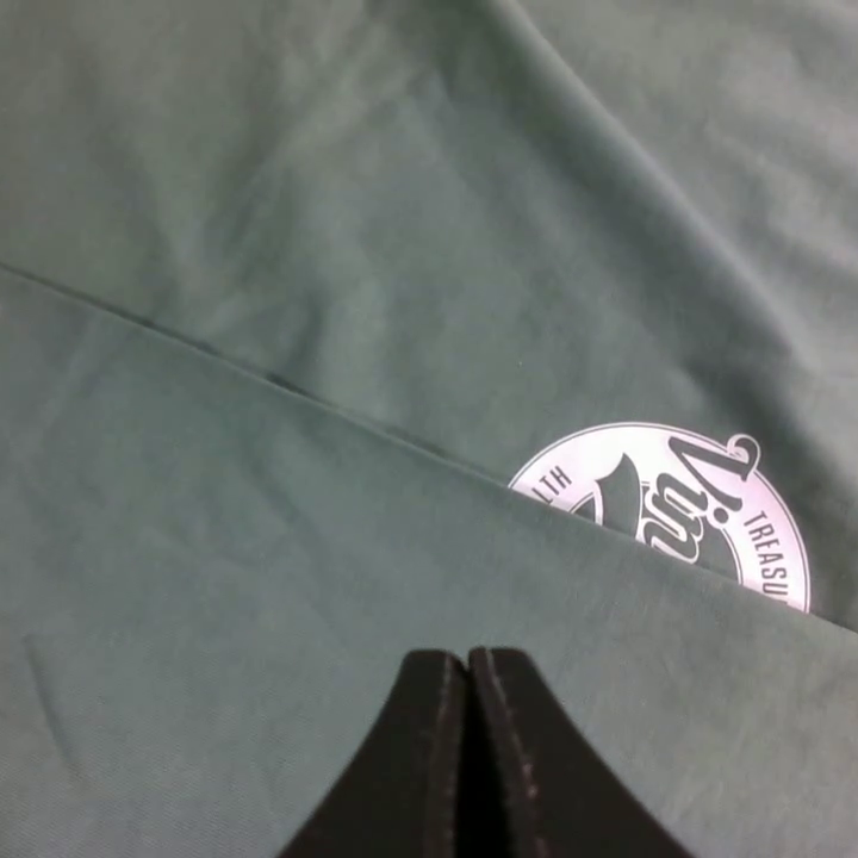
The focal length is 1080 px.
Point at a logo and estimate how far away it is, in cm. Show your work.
Pixel: (672, 486)
Edge pixels: (658, 549), (705, 436)
Size in the image = sqrt((705 - 658)^2 + (549 - 436)^2) = 122 px
Real size: about 3.3 cm
Depth = focal length * real size / size in the image = 1080 * 3.3 / 122 = 29.2 cm
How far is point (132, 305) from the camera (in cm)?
28.8
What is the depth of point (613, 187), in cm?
30.9
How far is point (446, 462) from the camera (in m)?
0.277
